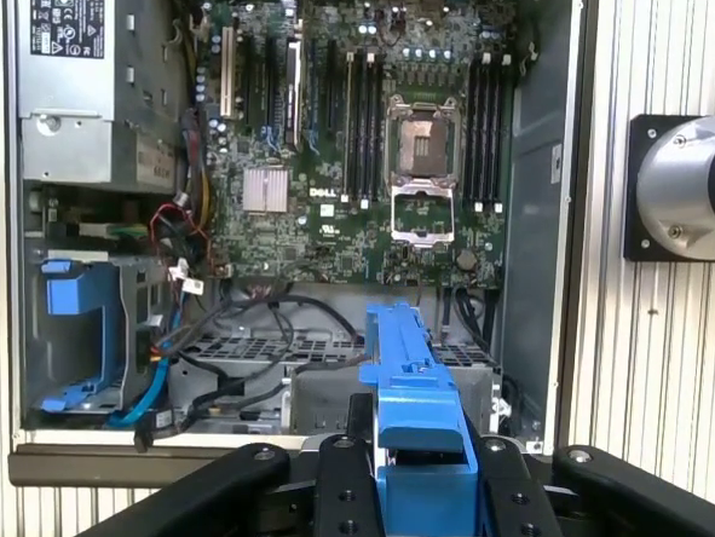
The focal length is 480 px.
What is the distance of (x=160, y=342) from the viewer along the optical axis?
408 mm

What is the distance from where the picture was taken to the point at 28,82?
341mm

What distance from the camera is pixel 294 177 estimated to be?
1.630 ft

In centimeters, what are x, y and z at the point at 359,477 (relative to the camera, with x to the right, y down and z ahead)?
(0.1, 4.4, 10.0)

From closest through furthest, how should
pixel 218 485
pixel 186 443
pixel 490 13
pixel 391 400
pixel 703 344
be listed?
pixel 218 485 < pixel 391 400 < pixel 186 443 < pixel 490 13 < pixel 703 344

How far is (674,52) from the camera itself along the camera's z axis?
51.9cm

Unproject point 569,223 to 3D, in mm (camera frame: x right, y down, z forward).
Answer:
(159, -34, 356)

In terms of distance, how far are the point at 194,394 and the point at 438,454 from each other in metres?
0.36

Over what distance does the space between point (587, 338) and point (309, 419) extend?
1.117ft

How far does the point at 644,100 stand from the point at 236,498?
59.5 cm

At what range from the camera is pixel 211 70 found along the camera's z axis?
48.2 centimetres

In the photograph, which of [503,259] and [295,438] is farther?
[503,259]

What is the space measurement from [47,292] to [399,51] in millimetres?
389

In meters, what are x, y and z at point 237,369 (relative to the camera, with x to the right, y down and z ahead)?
(-0.107, 0.091, 0.431)

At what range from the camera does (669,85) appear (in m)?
0.52

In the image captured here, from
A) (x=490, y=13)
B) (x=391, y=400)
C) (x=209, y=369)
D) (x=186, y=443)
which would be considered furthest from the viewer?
(x=490, y=13)

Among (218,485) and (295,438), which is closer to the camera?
(218,485)

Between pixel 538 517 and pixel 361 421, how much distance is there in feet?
0.18

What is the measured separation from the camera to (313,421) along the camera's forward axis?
0.40 meters

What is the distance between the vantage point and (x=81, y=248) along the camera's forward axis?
1.291ft

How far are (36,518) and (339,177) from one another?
0.53 m

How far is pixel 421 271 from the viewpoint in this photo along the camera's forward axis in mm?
509

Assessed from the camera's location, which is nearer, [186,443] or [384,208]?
[186,443]
